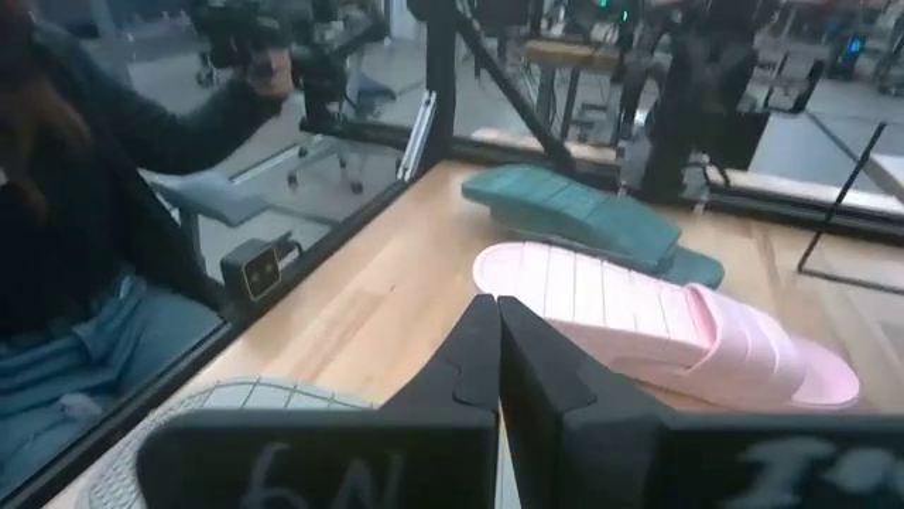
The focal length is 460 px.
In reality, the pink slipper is 8.9cm wide.
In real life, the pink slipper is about 31.6cm long.
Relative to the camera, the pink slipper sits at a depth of 35.8cm.
